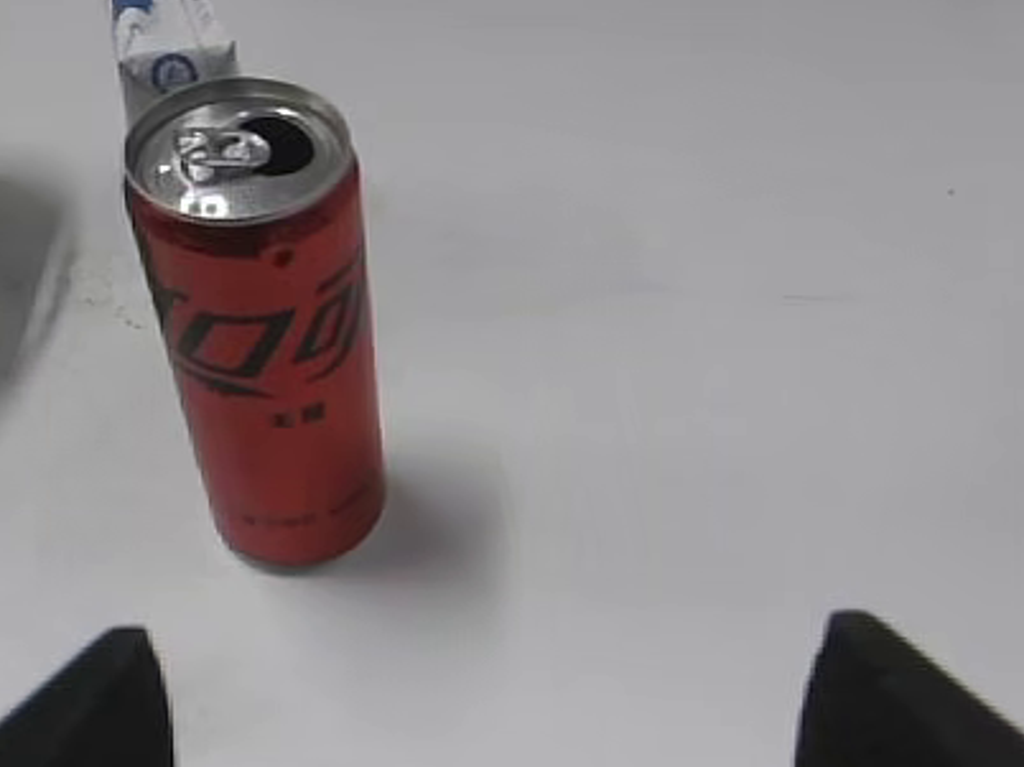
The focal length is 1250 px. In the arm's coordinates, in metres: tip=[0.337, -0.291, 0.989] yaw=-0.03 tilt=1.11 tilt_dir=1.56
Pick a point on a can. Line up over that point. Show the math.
Can: pixel (240, 164)
Where the gripper would land: below the picture
Error right in the picture ~ -0.056 m
Error up in the picture ~ 0.178 m
Picture right, in the arm's axes = (cos(yaw), sin(yaw)) = (cos(-0.03), sin(-0.03)) = (1.000, -0.030)
Picture up, in the arm's axes = (-sin(yaw), cos(yaw)) = (0.030, 1.000)
Move = error right * picture right + error up * picture up = -0.056 * (1.000, -0.030) + 0.178 * (0.030, 1.000) = (-0.051, 0.180) m
New position = tip + move = (0.337, -0.291) + (-0.051, 0.180) = (0.286, -0.111) m
Length of the move = sqrt((-0.051)**2 + 0.180**2) = 0.187 m
Lined up already (within 0.02 m)? 0.187 >= 0.02, so no
